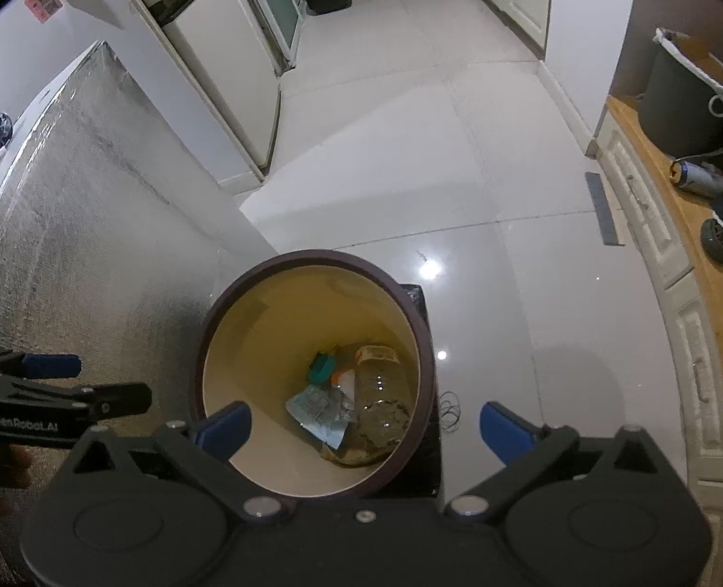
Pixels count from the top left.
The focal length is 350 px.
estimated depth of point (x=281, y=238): 101.8 cm
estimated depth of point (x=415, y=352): 30.6 cm
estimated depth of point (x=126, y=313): 36.1 cm
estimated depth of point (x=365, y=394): 39.1 cm
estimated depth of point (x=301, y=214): 103.3 cm
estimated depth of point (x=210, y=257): 56.5 cm
